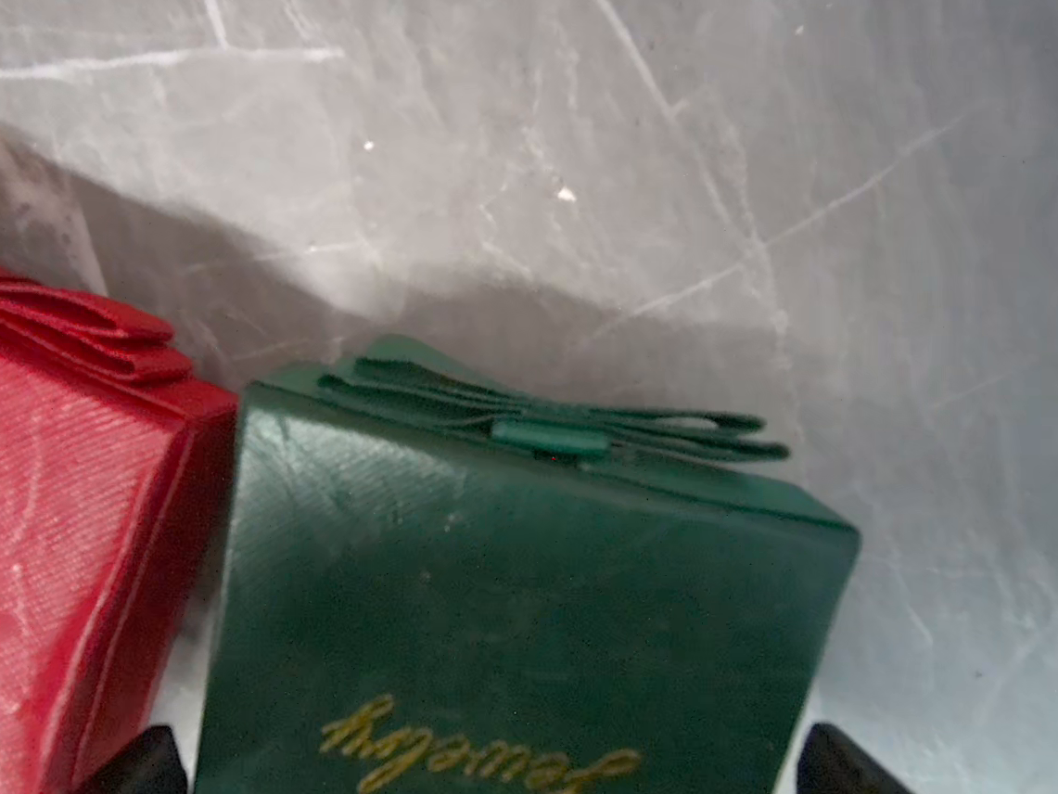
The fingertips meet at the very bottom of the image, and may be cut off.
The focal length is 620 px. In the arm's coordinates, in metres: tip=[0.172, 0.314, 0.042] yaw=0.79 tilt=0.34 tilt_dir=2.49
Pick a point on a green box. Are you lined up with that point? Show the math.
Green box: at (484, 633)
Spot straight below the gripper: (492, 759)
Gap right in the picture ≈ -0.001 m
Gap up in the picture ≈ 0.023 m
Picture right, in the arm's axes = (cos(yaw), sin(yaw)) = (cos(0.79), sin(0.79)) = (0.704, 0.710)
Picture up, in the arm's axes = (-sin(yaw), cos(yaw)) = (-0.710, 0.704)
Move = gap right × picture right + gap up × picture up = -0.001 × (0.704, 0.710) + 0.023 × (-0.710, 0.704) = (-0.017, 0.015) m
Target = tip + move = (0.172, 0.314) + (-0.017, 0.015) = (0.155, 0.329) m
Length of the move = √((-0.017)² + 0.015²) = 0.023 m
Lined up (within 0.02 m)? 0.023 ≥ 0.02, so no
